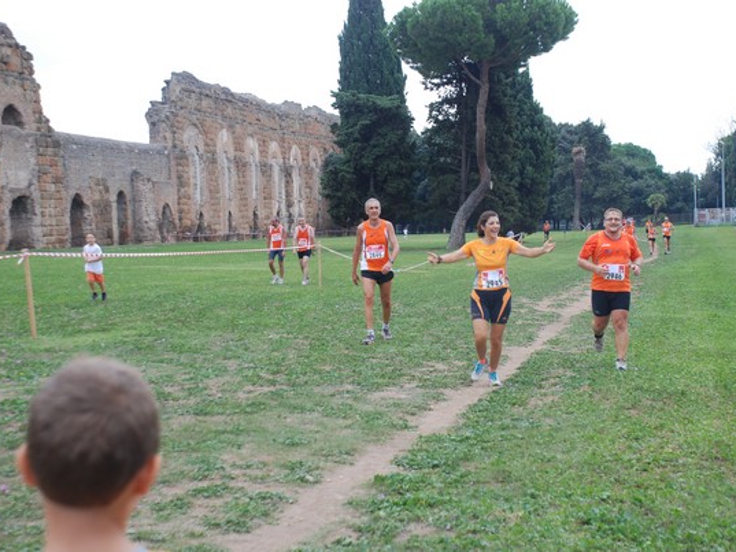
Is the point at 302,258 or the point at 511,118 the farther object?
the point at 511,118

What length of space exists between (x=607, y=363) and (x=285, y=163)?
54943mm

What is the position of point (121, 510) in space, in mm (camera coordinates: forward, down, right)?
(1871, 548, -577)

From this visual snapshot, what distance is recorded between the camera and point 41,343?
11020 millimetres

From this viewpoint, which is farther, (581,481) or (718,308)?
(718,308)

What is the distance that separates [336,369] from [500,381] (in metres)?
1.90

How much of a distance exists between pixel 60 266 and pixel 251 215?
30.9 m

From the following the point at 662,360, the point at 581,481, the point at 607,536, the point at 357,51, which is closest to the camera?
the point at 607,536

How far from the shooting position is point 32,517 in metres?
4.57

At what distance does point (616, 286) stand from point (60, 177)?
33.0m

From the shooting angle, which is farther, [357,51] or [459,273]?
[357,51]

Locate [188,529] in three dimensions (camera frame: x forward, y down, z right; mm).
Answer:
(4395, 1394, -987)

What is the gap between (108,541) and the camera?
1.87 m

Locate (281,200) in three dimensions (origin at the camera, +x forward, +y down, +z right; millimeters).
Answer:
(61897, -5846, -6693)

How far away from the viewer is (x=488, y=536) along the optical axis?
423 centimetres

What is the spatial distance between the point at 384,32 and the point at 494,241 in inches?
1311

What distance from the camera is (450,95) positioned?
43216 millimetres

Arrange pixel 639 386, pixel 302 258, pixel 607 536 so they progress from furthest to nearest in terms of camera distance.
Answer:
pixel 302 258 → pixel 639 386 → pixel 607 536

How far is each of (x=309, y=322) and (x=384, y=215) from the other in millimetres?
32847

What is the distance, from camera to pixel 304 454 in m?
5.88

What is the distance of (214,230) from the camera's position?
52267mm

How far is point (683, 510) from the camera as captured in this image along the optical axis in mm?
4588

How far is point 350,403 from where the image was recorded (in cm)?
753
